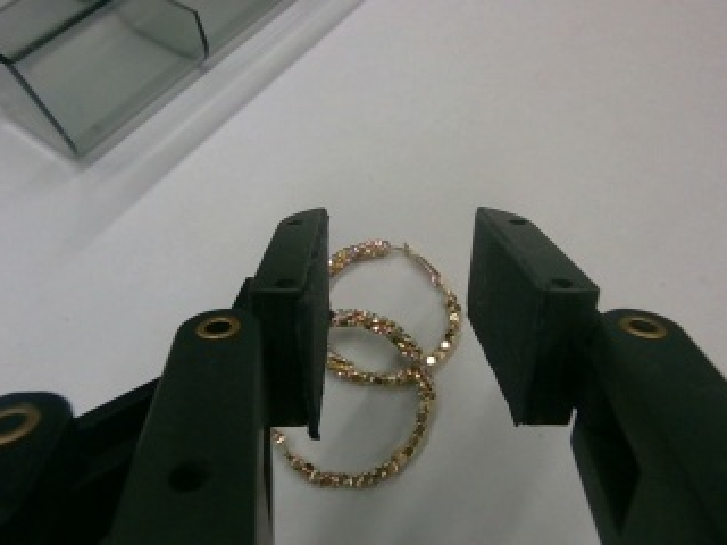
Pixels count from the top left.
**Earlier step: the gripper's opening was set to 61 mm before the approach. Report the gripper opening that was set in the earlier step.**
The gripper opening was set to 61 mm.

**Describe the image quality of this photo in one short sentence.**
The photo is slightly soft and grainy, with dull, even lighting.

**Work out whether the earrings seen at (385, 341) or point (246, 196) is the more distant one. Return JSON.**
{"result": "point (246, 196)"}

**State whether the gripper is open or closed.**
The gripper is open, with a clear gap between its two jaws.

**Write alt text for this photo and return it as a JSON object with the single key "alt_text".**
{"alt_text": "Two overlapping gold beaded hoops on a white surface, seen between black gripper jaws, with a clear plastic object at the upper left."}

**What's the distance from my viewpoint to point (428, 69) (m)? Return JSON.**
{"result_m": 0.194}

